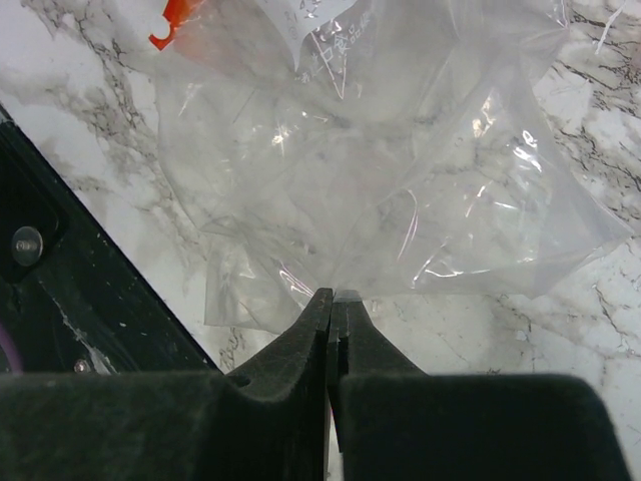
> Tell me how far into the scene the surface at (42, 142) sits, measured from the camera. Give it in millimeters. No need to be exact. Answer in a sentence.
The surface at (42, 142) lies at roughly 349mm from the camera.
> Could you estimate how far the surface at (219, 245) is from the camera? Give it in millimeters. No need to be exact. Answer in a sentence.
As far as I can tell, the surface at (219, 245) is 292mm from the camera.
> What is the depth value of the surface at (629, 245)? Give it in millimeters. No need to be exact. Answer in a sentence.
The camera's distance to the surface at (629, 245) comes out to 210mm.
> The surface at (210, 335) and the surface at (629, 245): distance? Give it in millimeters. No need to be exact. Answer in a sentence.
The surface at (210, 335) and the surface at (629, 245) are 252mm apart.
